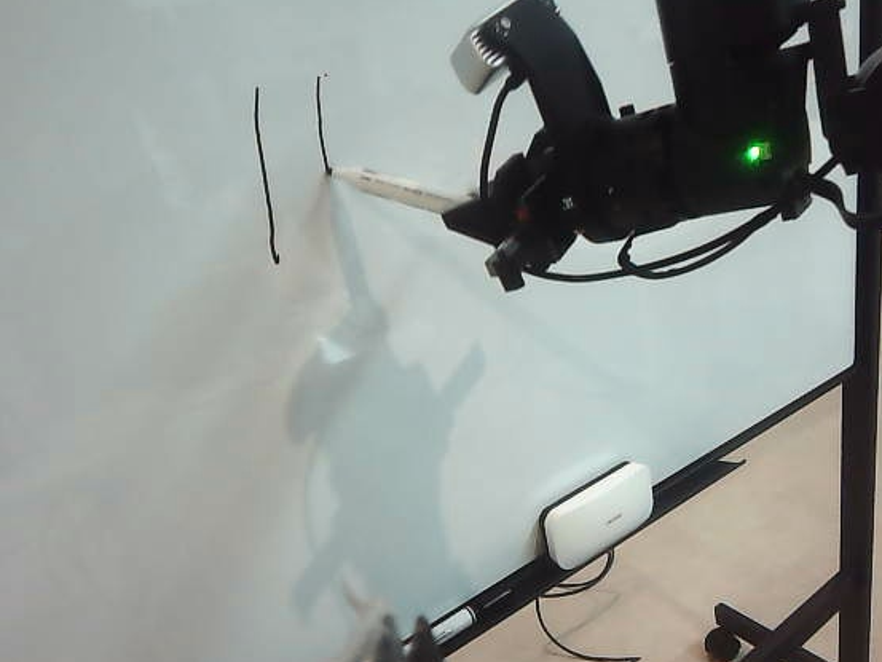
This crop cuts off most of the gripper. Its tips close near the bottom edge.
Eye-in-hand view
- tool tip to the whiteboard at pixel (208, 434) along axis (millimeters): 331
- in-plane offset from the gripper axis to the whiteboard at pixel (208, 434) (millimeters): 170 left, 203 down
